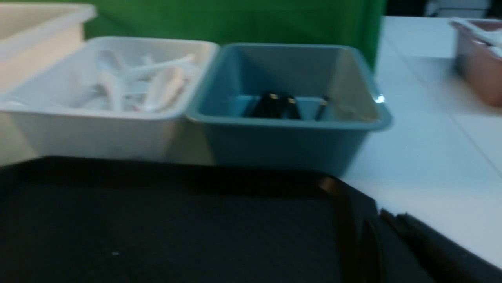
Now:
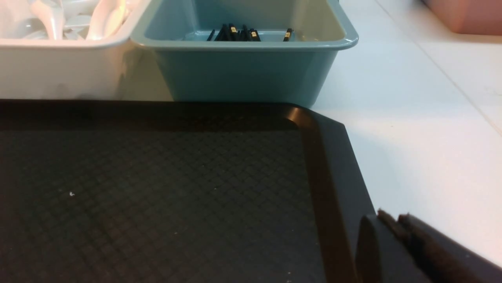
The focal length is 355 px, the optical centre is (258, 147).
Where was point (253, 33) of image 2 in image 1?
[291, 100]
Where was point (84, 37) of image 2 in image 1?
[141, 104]
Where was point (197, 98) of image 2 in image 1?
[236, 164]
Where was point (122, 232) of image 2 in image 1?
out of view
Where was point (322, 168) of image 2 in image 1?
[352, 243]
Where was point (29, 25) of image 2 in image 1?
[94, 90]
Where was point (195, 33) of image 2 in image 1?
[238, 97]
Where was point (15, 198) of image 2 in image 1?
[69, 252]
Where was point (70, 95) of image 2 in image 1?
[124, 156]
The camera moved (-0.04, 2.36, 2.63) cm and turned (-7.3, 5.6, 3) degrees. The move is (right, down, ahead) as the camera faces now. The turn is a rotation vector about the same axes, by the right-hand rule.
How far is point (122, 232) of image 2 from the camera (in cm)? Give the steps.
Match in image 1: out of view, so can't triangulate
Depth by eye ≈ 28.6 cm
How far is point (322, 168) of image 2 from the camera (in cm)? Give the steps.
Match in image 1: (352, 243)
Lens distortion: small
With the camera's turn undone = (352, 243) rotated by (7.3, -5.6, -3) degrees = (317, 190)
Parallax in y = 190 − 168 = 22 px
Pixels from centre = 190 − 147 = 43 px
Depth = (focal length × move down − pixels from centre × move ahead) ÷ parallax = (355 × 2.36 − 43 × 2.63) ÷ 22 = (837.8 − 113.09) ÷ 22 = 724.71 ÷ 22 = 32.9 cm
